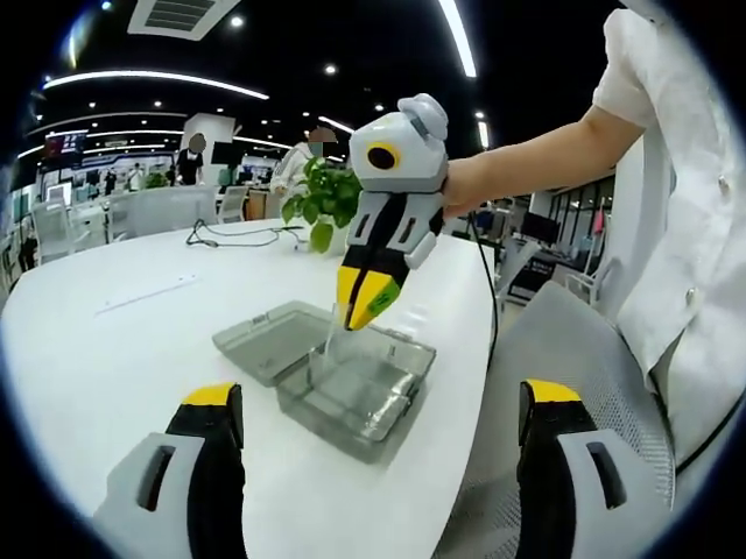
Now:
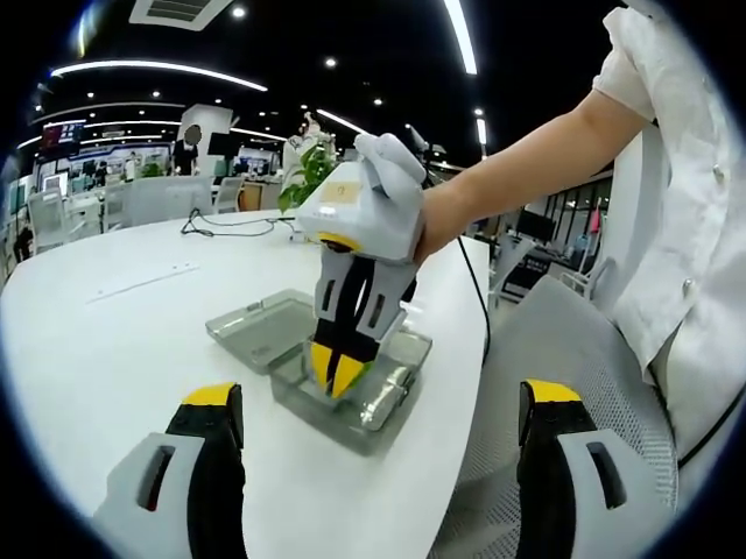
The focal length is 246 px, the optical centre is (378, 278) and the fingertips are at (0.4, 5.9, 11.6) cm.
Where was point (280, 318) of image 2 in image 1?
[285, 330]
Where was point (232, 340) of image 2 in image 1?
[238, 353]
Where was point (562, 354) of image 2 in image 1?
[565, 361]
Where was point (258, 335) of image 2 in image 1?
[264, 348]
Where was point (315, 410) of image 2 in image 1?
[320, 421]
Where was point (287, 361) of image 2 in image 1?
[293, 373]
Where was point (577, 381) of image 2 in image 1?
[580, 386]
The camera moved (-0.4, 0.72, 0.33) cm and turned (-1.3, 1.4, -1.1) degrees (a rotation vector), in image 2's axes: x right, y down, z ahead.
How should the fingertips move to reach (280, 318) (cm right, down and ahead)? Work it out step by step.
In image 1: (285, 330)
Lens distortion: small
Corrected for the turn = (285, 330) rotated by (1.3, -1.4, 1.1) degrees = (278, 323)
Disparity in y = 323 − 318 = 5 px, too small to triangulate
Estimated depth ≈ 30.2 cm
Right of the camera ≈ -12.9 cm
Down from the camera ≈ 5.3 cm
Offset = (right, down, depth) − fingertips = (-12.9, 5.3, 30.2) − (0.4, 5.9, 11.6) = (-13.3, -0.6, 18.6) cm
Between the fingers? no
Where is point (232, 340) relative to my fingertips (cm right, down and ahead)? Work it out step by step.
In image 1: (238, 353)
Lens distortion: too large to triangulate
Estimated depth ≈ 23.0 cm
Right of the camera ≈ -16.1 cm
Down from the camera ≈ 6.9 cm
Offset = (right, down, depth) − fingertips = (-16.1, 6.9, 23.0) − (0.4, 5.9, 11.6) = (-16.5, 1.0, 11.4) cm
Between the fingers? no
